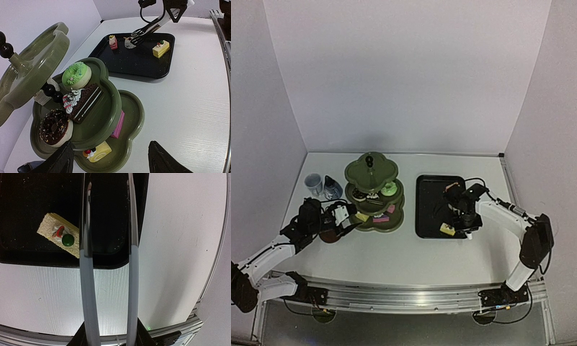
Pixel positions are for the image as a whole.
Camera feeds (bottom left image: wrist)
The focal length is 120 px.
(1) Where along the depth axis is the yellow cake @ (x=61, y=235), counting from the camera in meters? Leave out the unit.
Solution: 0.131
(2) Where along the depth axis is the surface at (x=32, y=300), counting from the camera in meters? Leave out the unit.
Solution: 0.197
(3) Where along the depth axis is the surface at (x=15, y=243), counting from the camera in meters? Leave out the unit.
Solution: 0.154
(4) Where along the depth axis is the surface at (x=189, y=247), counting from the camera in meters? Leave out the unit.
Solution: 0.214
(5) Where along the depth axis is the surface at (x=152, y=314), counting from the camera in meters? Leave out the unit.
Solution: 0.265
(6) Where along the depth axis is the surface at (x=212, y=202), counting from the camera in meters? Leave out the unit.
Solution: 0.186
